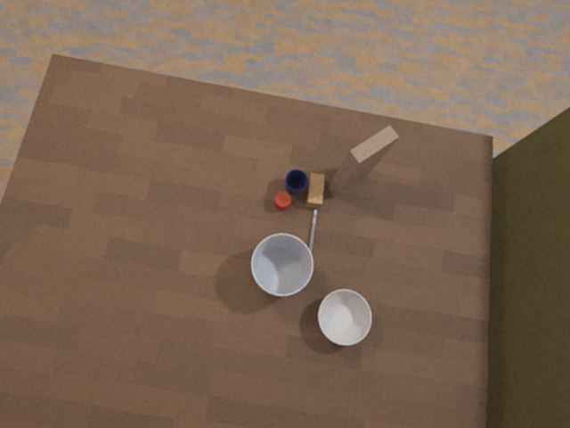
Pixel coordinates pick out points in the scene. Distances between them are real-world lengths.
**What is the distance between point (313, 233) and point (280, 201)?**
103 mm

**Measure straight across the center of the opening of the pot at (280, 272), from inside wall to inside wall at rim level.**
119 mm

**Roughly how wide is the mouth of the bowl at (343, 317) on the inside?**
107 mm

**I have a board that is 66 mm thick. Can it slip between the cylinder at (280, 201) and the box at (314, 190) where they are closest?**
No

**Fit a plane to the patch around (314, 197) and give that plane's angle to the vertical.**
89 deg

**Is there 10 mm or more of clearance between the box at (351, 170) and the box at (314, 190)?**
Yes

